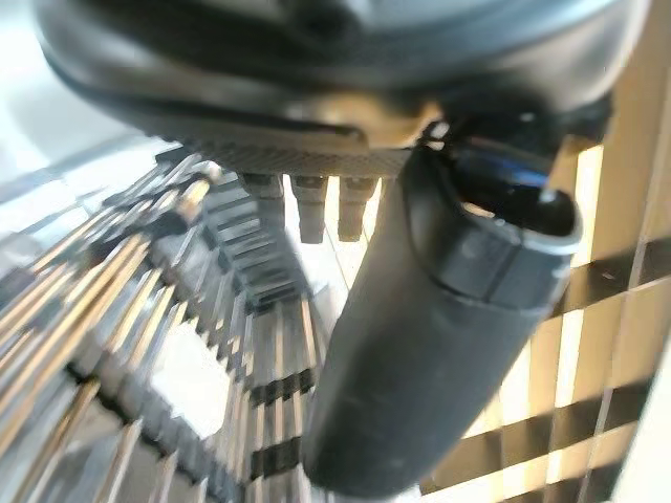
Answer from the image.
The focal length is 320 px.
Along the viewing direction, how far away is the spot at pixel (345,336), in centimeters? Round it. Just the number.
7
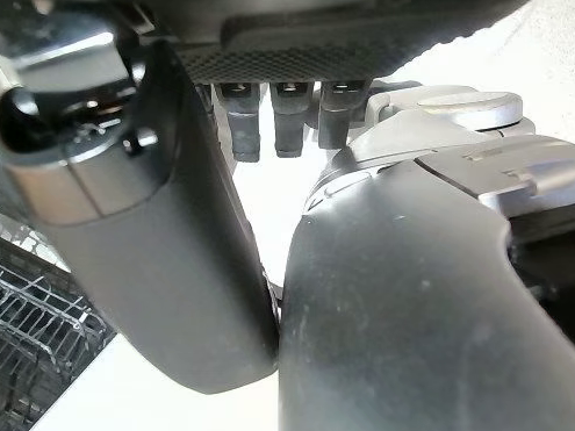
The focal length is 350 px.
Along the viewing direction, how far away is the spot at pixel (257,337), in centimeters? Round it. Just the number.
8
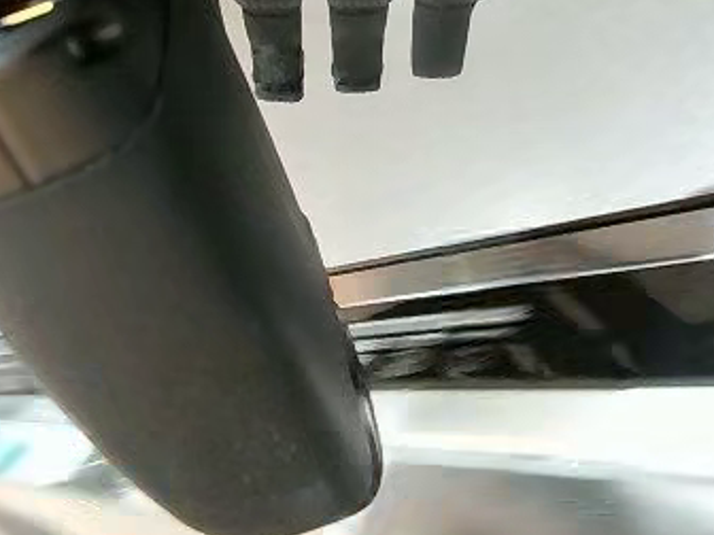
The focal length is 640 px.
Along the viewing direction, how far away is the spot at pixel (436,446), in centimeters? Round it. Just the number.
16
